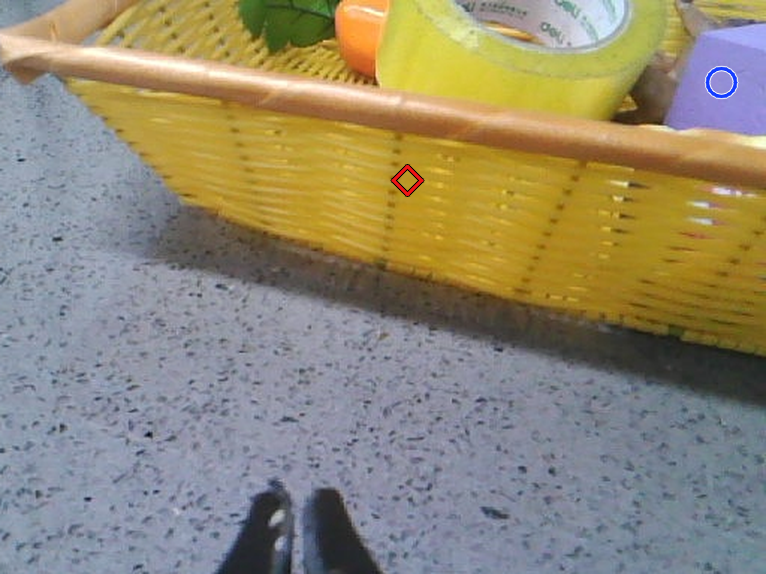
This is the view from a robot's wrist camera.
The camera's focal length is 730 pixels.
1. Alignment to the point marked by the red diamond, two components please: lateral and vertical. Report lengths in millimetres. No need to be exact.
right: 32 / up: 43
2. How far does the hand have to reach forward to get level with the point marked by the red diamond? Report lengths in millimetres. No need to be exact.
100
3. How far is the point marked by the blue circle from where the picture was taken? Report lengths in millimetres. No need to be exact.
287
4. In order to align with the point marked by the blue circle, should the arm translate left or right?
right
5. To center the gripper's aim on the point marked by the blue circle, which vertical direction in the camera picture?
up
